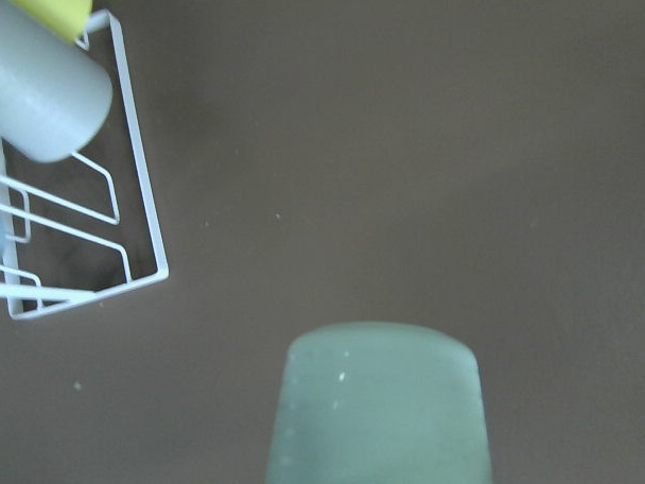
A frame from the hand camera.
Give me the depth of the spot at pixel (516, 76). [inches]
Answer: 14.1
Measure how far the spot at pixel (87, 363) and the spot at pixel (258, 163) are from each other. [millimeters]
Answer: 205
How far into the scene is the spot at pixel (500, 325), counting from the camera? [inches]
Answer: 13.2
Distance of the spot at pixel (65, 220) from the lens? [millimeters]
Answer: 405
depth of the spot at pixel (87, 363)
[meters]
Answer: 0.384
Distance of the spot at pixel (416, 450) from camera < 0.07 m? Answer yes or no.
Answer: no
